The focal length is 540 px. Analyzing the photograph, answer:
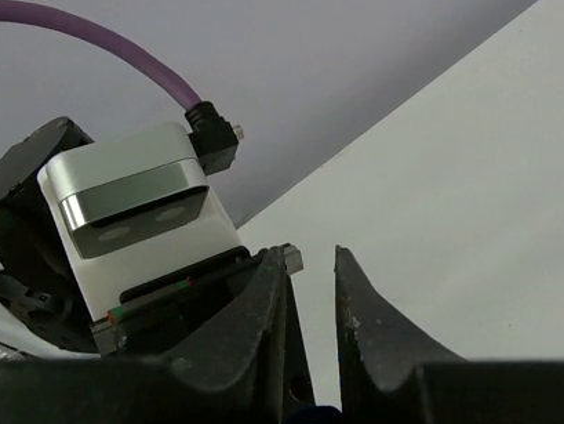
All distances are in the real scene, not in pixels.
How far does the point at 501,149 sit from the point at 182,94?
18.48 inches

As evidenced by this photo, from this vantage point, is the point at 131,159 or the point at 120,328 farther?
the point at 120,328

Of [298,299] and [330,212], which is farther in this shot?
[330,212]

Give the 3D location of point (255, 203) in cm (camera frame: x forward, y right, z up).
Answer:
(80.0, -3.8, 1.3)

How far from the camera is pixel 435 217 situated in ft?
1.835

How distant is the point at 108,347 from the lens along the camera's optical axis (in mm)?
190

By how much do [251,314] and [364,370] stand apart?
34mm

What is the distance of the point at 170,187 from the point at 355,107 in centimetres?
64.0

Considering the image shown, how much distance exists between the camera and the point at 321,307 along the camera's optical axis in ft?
1.864

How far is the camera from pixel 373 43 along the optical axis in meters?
0.723

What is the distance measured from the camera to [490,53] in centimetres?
68.3

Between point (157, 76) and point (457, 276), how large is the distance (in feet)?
1.282

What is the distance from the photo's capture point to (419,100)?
0.699m

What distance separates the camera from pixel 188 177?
0.159 m

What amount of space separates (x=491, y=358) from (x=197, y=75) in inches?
18.37

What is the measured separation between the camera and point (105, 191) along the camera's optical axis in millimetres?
152

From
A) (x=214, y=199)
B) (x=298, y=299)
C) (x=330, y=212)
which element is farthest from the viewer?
(x=330, y=212)

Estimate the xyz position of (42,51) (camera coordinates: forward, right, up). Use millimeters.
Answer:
(612, -268, 179)

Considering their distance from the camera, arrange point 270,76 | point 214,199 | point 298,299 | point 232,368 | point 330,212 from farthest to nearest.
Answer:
point 270,76 → point 330,212 → point 298,299 → point 214,199 → point 232,368

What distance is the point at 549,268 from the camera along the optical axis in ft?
1.482

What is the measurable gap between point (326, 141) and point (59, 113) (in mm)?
352

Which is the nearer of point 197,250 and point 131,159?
point 131,159

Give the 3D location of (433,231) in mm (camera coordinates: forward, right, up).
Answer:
(548, 156, -20)
